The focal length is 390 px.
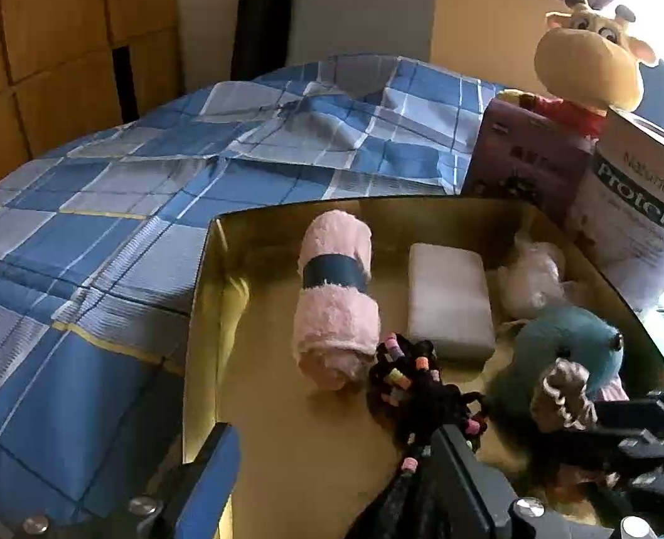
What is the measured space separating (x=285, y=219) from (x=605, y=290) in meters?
0.247

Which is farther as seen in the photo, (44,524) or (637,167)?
(637,167)

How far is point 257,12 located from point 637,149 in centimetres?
107.7

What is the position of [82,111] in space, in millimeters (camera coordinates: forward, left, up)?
(824, 664, 457)

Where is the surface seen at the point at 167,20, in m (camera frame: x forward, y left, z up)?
(1.055, 0.559, 0.895)

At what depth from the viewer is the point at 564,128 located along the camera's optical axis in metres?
0.295

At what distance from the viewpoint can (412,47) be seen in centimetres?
86.4

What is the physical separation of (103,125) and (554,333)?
3.839 ft

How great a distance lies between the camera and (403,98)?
2.024ft

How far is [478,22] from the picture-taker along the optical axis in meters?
0.792

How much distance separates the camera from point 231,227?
287 millimetres

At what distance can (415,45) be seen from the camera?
859 millimetres

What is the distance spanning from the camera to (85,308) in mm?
273

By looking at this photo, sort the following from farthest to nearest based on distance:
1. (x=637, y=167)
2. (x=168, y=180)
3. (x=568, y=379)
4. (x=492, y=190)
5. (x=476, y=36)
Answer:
(x=476, y=36), (x=168, y=180), (x=492, y=190), (x=637, y=167), (x=568, y=379)

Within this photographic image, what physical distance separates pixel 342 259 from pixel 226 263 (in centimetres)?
10.0

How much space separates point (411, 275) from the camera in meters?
0.268

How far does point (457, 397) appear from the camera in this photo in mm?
181

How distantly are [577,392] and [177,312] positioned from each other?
0.264m

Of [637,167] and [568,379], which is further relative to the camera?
[637,167]

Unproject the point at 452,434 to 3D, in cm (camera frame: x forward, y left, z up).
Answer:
(10.0, -3.5, -4.7)

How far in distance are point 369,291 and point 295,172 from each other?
0.211 metres

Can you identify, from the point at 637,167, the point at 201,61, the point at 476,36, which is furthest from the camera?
the point at 201,61

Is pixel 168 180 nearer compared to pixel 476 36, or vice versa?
pixel 168 180
